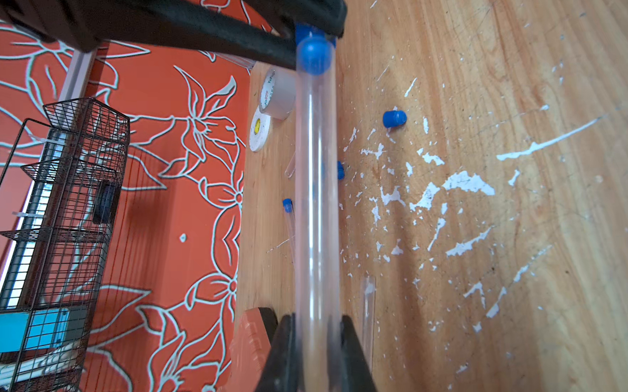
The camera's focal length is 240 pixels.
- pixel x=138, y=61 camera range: 66.6 centimetres
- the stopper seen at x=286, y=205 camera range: 41.8 centimetres
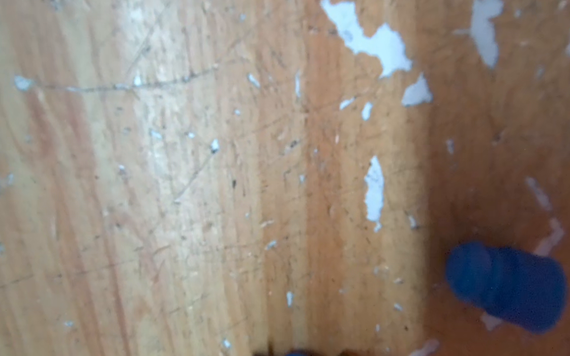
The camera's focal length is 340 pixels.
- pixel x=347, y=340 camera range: 9.3 centimetres
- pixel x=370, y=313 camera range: 9.1 centimetres
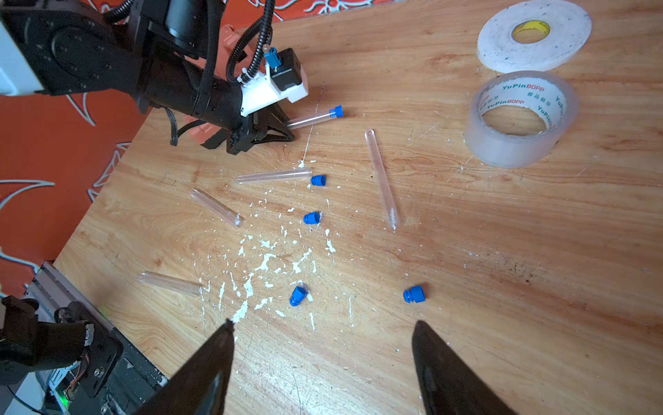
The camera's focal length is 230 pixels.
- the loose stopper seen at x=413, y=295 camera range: 25.1 centimetres
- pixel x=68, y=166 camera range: 57.9 centimetres
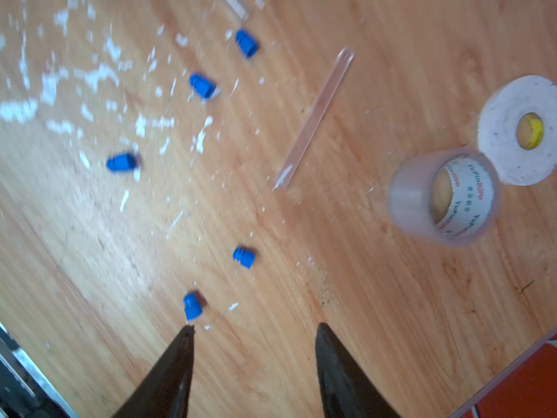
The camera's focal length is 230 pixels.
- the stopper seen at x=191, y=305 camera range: 23.1 centimetres
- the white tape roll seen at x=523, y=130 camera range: 32.2 centimetres
